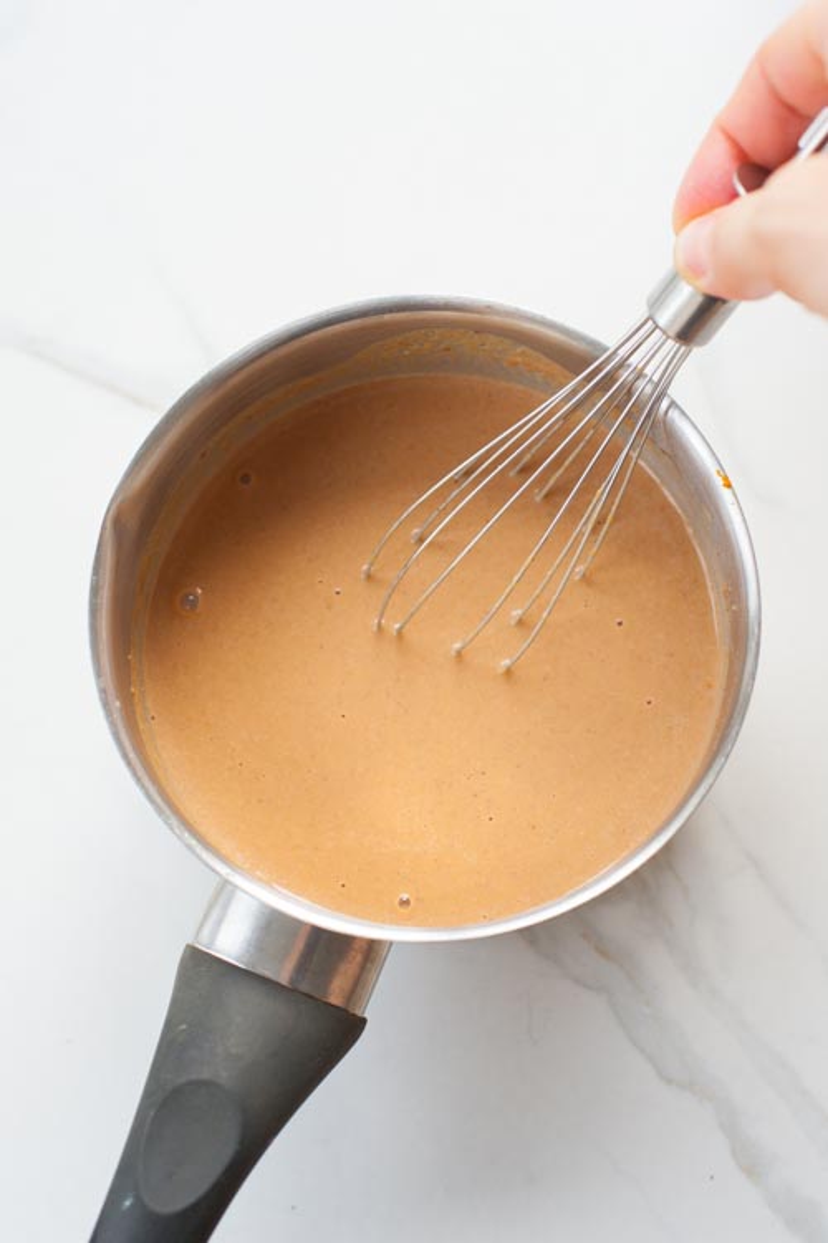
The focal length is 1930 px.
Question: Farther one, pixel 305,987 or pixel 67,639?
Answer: pixel 67,639

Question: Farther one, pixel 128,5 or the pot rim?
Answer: pixel 128,5

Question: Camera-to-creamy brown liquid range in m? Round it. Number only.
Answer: 0.51

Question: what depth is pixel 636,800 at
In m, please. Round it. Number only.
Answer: 0.50

